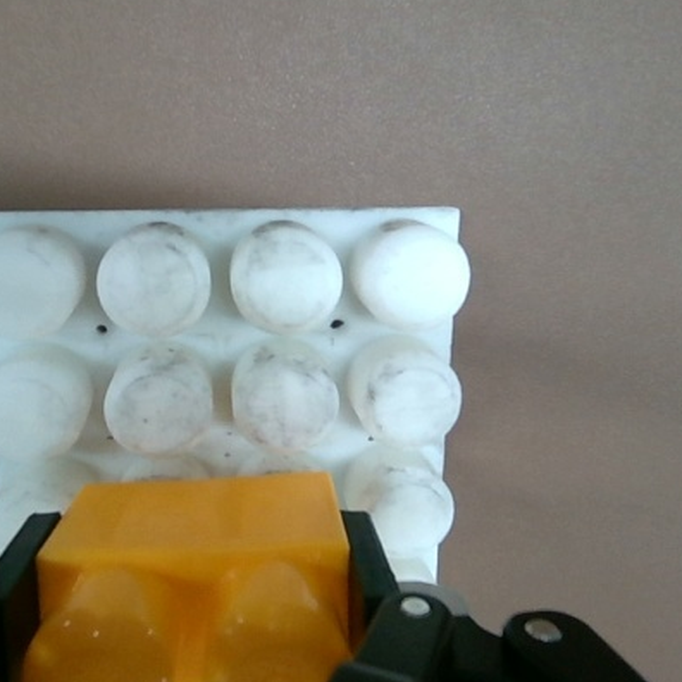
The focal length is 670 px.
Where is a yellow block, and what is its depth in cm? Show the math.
Position in the image: (181, 586)
Endpoints: (40, 583), (347, 583)
Apparent size = 347 - 40 = 307 px
Actual size: about 6.1 cm
Distance from the camera = focal length * actual size / apparent size = 670 * 6.1 / 307 = 13.3 cm
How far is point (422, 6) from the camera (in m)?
0.169
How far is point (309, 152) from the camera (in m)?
0.175
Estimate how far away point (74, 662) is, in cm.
11.2
